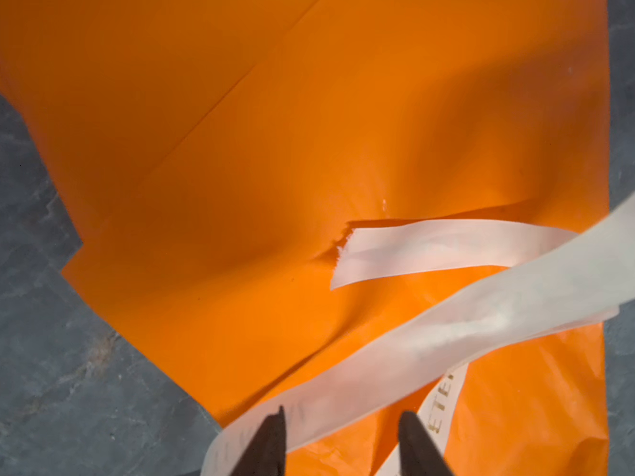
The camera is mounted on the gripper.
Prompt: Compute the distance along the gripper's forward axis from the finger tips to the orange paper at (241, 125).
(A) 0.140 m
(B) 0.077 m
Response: (B) 0.077 m

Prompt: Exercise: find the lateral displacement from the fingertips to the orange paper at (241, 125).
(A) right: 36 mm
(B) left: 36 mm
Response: (B) left: 36 mm

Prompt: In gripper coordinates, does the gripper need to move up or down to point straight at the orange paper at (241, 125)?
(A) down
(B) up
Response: (B) up

